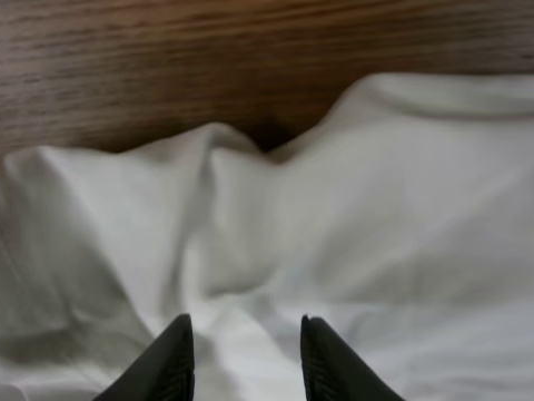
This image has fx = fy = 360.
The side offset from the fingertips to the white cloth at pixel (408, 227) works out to 0.053 meters right.
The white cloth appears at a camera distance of 0.124 meters.
